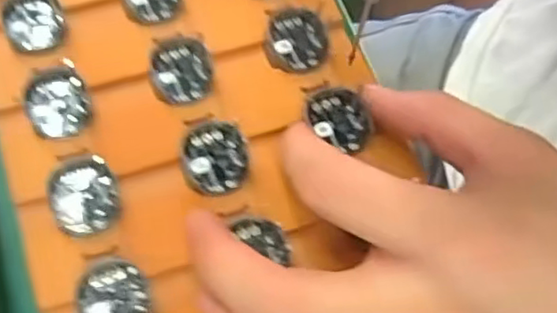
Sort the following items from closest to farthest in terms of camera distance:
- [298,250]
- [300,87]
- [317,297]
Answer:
[317,297] → [298,250] → [300,87]

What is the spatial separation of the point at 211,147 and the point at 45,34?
3.30 inches

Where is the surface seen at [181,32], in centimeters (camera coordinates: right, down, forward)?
(-4.1, -5.2, 25.5)

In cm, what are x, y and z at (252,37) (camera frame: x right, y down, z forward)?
(-1.1, -5.0, 26.1)

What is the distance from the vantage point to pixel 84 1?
0.255 m

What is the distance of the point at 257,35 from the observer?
26.2 cm

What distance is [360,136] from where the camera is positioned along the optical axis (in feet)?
0.801

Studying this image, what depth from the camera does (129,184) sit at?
0.225 m

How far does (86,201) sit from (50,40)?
0.074m

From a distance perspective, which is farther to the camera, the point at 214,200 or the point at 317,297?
the point at 214,200

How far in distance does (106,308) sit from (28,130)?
7.6 centimetres

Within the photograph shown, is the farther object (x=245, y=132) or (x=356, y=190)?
(x=245, y=132)

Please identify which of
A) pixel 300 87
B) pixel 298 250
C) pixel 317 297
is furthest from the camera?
pixel 300 87

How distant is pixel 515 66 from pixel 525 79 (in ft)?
0.046

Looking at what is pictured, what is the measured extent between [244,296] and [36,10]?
0.149m

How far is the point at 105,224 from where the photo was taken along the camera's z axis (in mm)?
216

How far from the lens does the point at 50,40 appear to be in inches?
9.55

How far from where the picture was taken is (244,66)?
0.255 m

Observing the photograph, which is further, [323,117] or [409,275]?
[323,117]

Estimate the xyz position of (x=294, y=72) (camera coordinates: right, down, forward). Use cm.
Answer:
(0.6, -3.4, 25.5)

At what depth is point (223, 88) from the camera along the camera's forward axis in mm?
247

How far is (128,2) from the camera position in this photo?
0.255m

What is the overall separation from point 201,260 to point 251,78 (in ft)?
0.288
